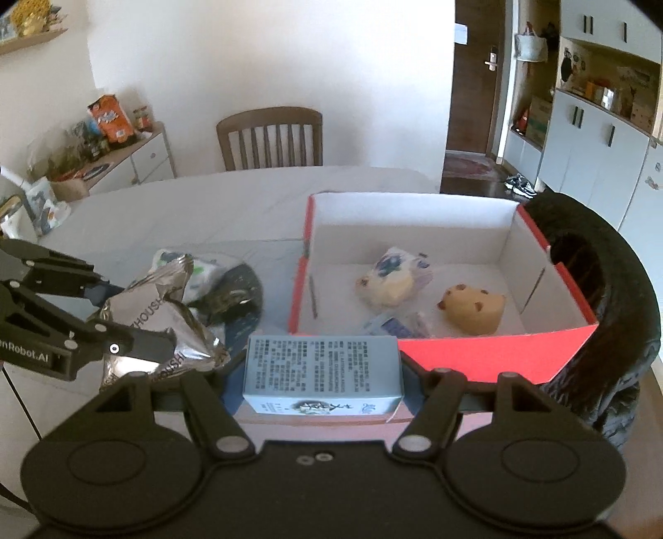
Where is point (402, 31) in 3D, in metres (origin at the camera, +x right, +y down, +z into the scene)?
(0.287, -0.952, 0.844)

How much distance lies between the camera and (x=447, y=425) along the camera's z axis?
0.062 m

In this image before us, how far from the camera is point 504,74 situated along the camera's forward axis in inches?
75.69

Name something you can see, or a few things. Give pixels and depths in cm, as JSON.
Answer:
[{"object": "rectangular blue carton", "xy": [323, 373], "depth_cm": 11.0}]

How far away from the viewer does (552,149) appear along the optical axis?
5.419 feet

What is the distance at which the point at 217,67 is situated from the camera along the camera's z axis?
938mm

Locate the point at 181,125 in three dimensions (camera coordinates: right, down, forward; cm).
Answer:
(-62.7, -68.7, 109.9)

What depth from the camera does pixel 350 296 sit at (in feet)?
1.197

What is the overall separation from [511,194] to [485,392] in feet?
8.356

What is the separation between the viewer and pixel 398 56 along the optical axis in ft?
3.035

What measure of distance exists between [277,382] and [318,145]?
3.878 ft

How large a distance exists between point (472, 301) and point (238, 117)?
1136mm

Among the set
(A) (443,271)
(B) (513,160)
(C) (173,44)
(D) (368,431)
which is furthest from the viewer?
(B) (513,160)

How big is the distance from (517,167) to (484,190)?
1.816ft

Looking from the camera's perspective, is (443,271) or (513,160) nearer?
(443,271)

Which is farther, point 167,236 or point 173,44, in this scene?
point 173,44

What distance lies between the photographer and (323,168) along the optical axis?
63.9cm

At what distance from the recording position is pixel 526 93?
6.129ft
